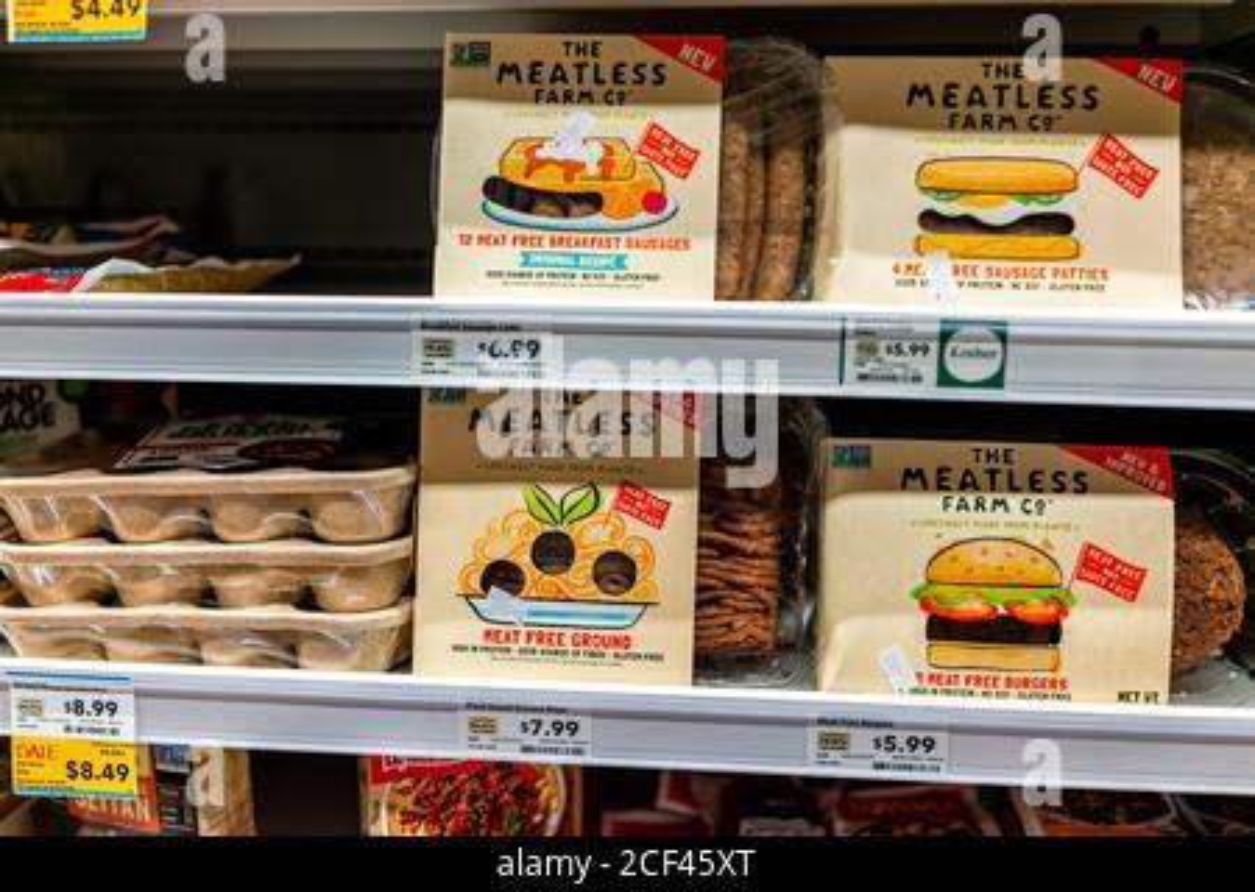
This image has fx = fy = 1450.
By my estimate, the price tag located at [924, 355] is 0.57 m from the camera.
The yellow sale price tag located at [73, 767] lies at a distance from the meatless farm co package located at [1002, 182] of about 0.47 m.
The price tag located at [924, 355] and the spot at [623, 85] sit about 0.17 m from each other.
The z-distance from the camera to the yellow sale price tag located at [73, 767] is 0.62 m.
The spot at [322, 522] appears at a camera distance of 0.63 m.
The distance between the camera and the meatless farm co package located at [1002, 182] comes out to 0.60 m.
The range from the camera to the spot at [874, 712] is 0.60 m.
